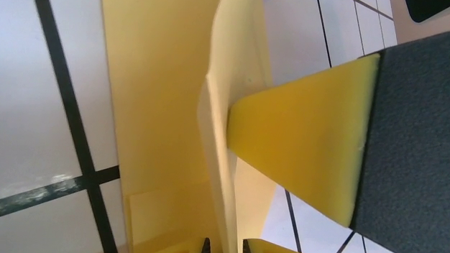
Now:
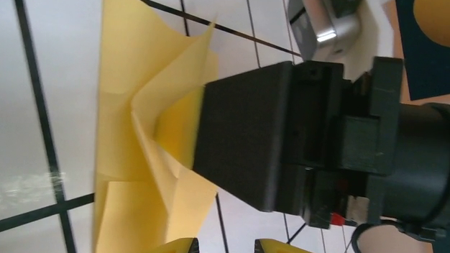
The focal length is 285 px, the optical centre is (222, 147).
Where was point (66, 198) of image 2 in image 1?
[96, 169]
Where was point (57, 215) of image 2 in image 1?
[85, 193]
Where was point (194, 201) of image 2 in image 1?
[257, 174]
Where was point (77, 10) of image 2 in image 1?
out of view
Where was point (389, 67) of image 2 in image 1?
moved
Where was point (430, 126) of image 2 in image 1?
moved
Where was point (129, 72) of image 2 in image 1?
[169, 3]
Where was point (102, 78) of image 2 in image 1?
[135, 7]
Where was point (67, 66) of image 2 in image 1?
out of view
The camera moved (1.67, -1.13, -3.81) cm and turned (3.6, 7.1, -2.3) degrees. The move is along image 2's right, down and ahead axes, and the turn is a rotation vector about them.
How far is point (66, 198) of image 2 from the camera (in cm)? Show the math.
In image 1: (96, 169)
Lens distortion: small
Corrected for the turn = (96, 169) rotated by (-3.6, -7.1, 2.3) degrees = (49, 183)
Parallax in x = 49 - 66 = -17 px
Pixels from centre = 49 - 222 = -173 px
Depth = (focal length · move right - pixels from centre · move ahead) / parallax = (285 · 1.67 - (-173) · (-3.81)) / (-17) = (475.95 - 659.13) / (-17) = -183.18 / (-17) = 10.8 cm
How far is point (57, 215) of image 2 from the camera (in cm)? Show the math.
In image 1: (85, 193)
Lens distortion: small
Corrected for the turn = (85, 193) rotated by (-3.6, -7.1, 2.3) degrees = (34, 209)
Parallax in x = 34 - 57 = -23 px
Pixels from centre = 34 - 222 = -188 px
Depth = (focal length · move right - pixels from centre · move ahead) / parallax = (285 · 1.67 - (-188) · (-3.81)) / (-23) = (475.95 - 716.28) / (-23) = -240.33 / (-23) = 10.4 cm
